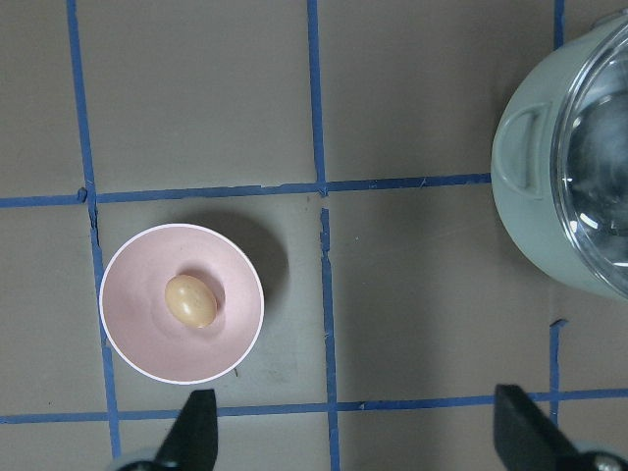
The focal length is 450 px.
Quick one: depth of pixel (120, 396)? 497 millimetres from the camera.
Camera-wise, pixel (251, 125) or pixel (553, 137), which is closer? I'd say pixel (553, 137).
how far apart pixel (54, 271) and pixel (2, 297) 65 millimetres
